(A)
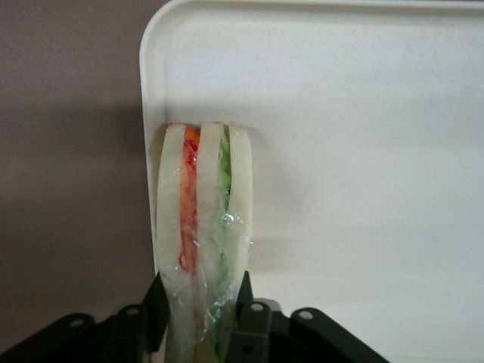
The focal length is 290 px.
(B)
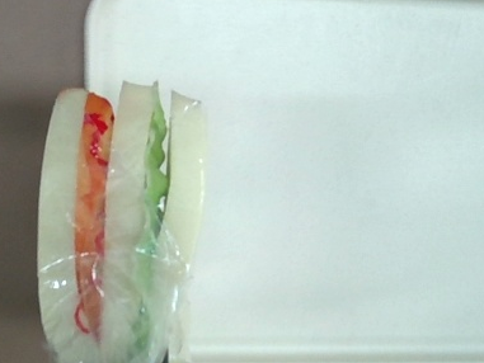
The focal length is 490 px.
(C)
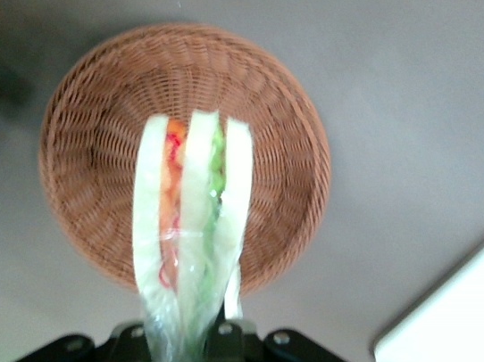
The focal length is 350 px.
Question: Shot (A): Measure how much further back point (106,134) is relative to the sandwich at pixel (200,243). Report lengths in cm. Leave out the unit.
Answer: 5.5

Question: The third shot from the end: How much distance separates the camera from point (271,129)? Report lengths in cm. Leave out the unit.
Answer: 18.3

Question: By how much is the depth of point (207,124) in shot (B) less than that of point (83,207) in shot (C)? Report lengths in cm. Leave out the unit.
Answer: 6.4

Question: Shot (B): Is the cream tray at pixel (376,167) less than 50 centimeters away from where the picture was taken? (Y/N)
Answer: Y

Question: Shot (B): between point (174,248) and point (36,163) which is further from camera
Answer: point (36,163)

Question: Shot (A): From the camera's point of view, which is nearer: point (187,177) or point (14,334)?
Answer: point (187,177)

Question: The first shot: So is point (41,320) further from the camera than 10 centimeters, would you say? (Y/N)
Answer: Y

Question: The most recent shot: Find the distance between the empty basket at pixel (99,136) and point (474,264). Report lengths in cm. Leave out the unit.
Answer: 48.3

